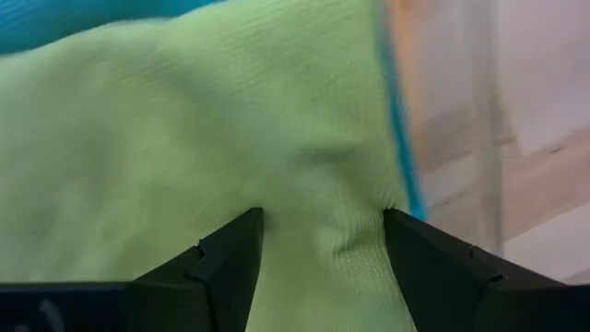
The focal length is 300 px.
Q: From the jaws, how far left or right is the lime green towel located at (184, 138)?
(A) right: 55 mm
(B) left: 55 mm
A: (B) left: 55 mm
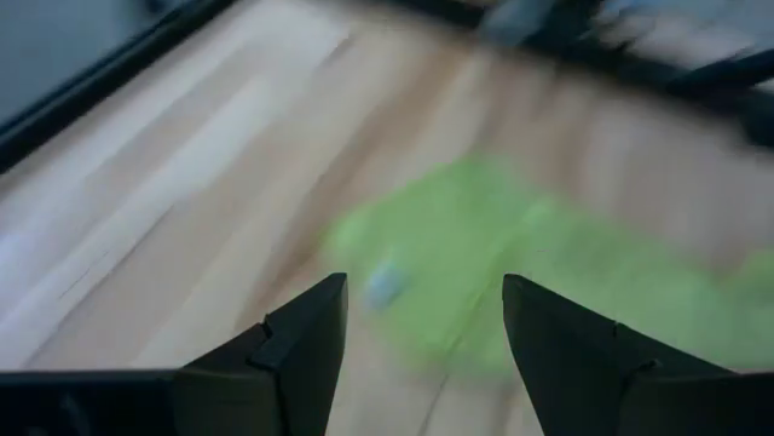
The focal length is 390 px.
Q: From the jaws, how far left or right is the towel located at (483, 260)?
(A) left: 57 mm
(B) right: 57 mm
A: (B) right: 57 mm
